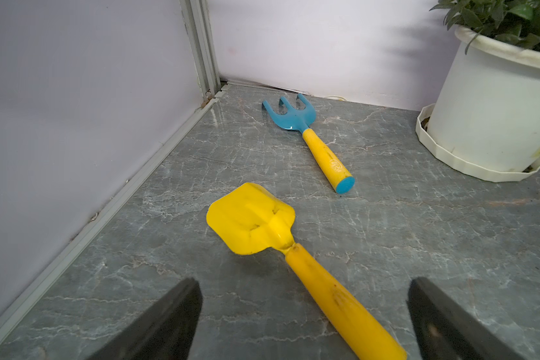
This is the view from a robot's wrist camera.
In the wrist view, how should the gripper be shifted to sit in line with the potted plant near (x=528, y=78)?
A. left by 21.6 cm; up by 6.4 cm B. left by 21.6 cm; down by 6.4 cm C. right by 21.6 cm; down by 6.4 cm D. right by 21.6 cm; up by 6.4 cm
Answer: D
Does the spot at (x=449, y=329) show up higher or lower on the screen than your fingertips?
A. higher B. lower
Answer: B
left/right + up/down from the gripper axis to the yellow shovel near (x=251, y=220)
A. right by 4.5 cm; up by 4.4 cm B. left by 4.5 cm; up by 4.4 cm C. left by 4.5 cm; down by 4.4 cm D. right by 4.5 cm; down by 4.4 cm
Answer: C
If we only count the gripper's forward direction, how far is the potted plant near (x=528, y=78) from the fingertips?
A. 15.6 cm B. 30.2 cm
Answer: A
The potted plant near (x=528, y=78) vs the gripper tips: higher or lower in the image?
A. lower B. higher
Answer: B
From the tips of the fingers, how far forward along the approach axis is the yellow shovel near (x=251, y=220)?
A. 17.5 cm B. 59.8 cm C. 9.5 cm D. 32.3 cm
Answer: C
